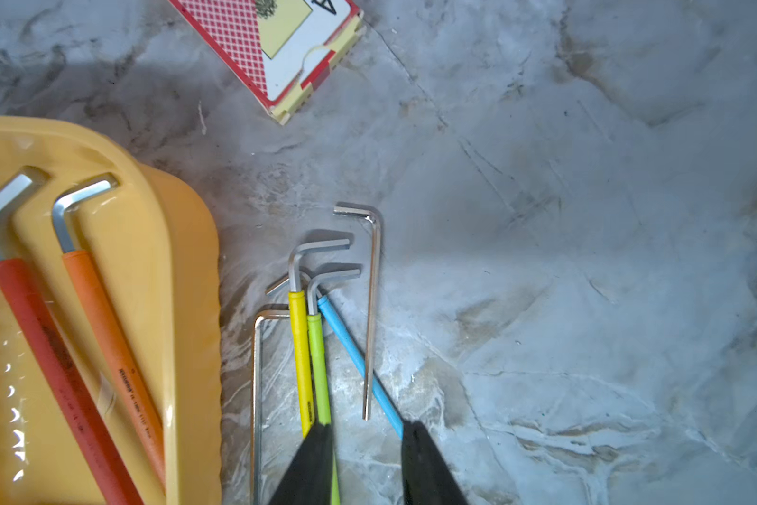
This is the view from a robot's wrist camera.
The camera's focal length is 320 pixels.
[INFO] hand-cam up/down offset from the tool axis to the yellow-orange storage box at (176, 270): up by 23 millimetres
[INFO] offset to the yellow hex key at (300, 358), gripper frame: left by 41 millimetres; down by 44 millimetres; forward by 78 millimetres
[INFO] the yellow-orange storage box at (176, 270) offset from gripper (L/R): left by 82 millimetres
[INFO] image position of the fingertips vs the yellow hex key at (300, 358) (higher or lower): lower
